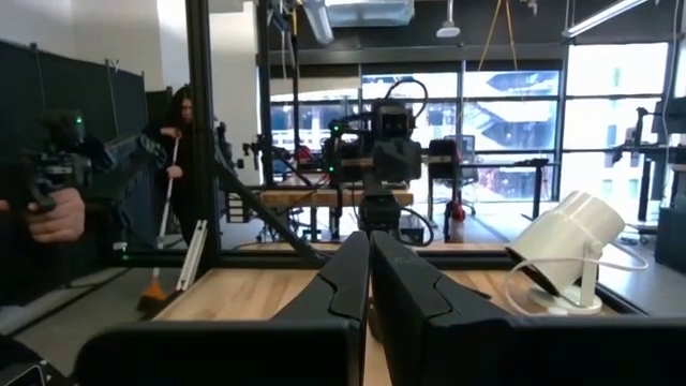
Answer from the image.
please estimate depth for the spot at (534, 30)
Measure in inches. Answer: The camera sees the spot at (534, 30) at a depth of 162.1 in.
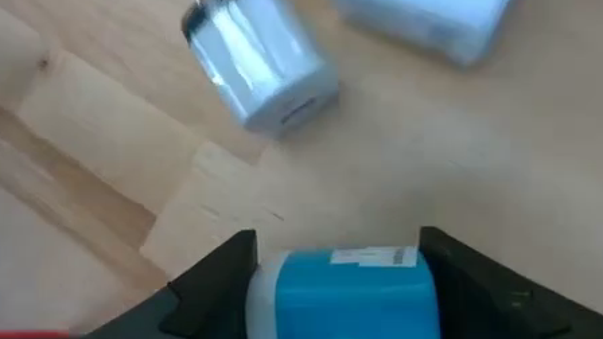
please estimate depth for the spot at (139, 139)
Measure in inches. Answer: The camera sees the spot at (139, 139) at a depth of 5.6 in.
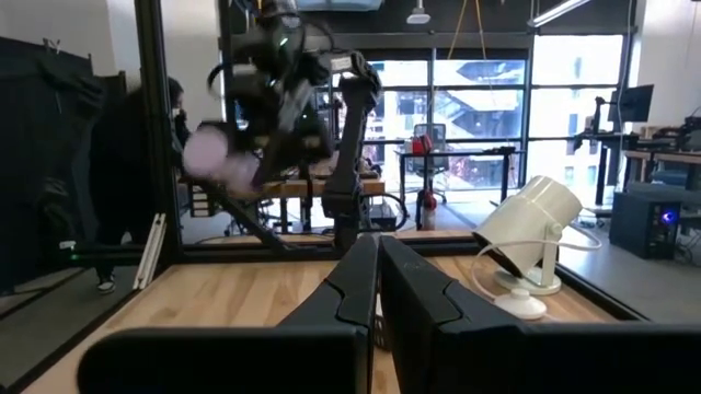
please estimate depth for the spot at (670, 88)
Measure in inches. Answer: The camera sees the spot at (670, 88) at a depth of 139.7 in.
